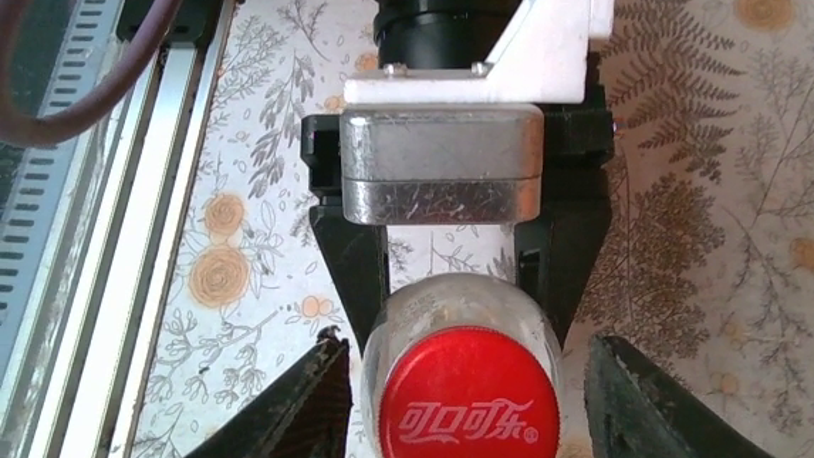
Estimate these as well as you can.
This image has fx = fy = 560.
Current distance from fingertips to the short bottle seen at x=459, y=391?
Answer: 0.9cm
